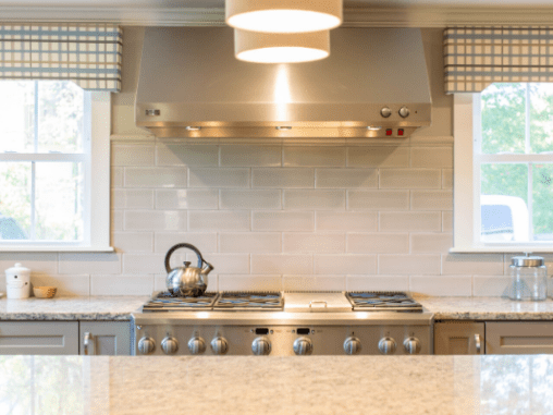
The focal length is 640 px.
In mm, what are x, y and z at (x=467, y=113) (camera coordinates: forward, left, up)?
(3396, -1027, 503)

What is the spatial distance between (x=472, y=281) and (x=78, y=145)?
2.27 meters

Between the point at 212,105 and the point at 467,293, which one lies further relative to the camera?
the point at 467,293

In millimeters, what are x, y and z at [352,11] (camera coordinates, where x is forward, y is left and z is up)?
(3342, -399, 1033)

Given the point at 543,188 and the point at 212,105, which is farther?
the point at 543,188

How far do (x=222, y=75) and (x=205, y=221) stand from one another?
850 mm

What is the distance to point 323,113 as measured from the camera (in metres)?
2.84

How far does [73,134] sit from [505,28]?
240 cm

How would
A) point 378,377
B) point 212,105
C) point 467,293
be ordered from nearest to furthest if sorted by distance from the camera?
point 378,377 → point 212,105 → point 467,293

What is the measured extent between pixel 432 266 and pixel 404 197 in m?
0.40

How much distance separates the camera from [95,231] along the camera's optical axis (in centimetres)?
342

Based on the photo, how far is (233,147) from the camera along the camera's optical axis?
134 inches

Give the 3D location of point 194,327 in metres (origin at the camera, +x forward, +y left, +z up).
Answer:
(2.78, 0.36, -0.52)

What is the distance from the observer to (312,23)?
4.53 feet

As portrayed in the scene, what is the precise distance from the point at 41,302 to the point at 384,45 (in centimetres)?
210

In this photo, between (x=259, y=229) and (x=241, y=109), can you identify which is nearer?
(x=241, y=109)

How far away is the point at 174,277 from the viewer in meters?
3.09

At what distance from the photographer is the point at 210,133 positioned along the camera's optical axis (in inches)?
127

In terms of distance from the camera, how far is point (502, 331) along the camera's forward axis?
282cm

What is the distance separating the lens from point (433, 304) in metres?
3.09

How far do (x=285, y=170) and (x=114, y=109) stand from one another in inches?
38.2

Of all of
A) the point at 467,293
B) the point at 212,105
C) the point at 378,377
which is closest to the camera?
the point at 378,377

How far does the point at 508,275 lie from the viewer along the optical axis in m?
3.39
